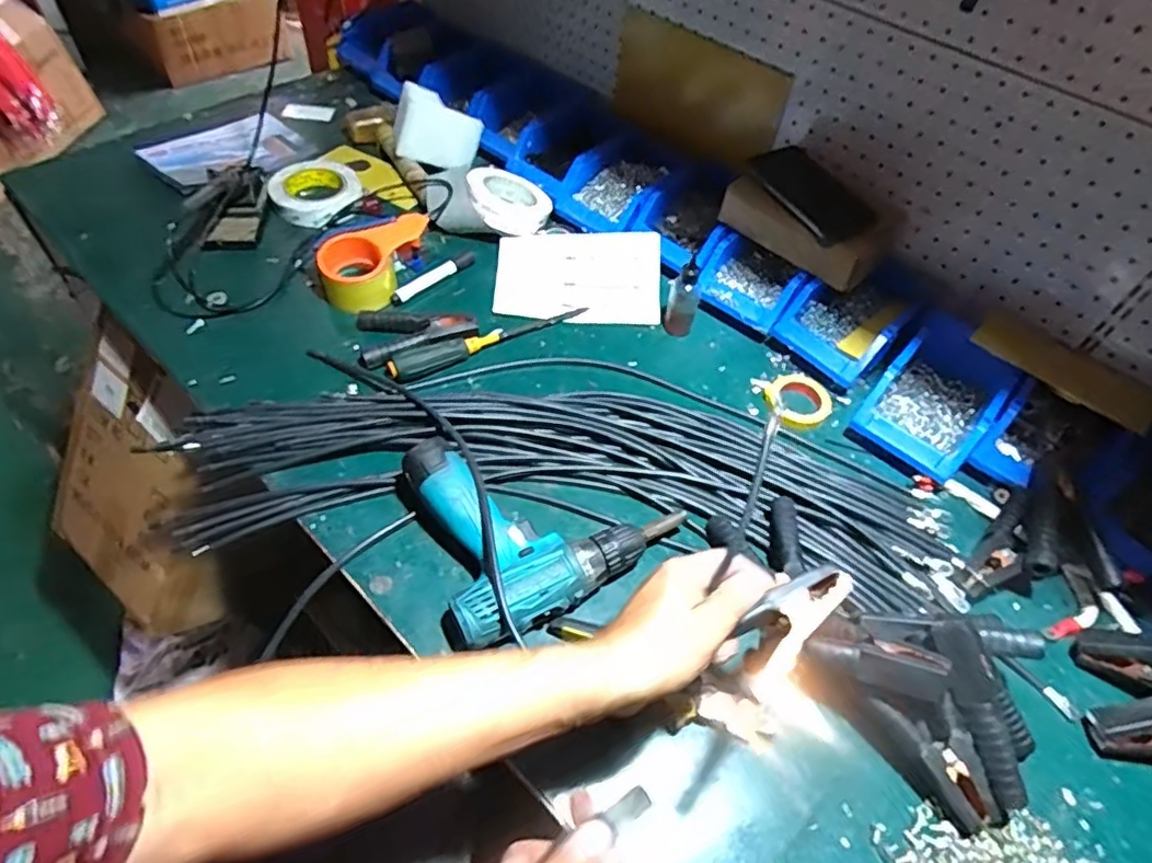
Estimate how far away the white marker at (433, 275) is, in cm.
84.6
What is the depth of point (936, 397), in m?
0.70
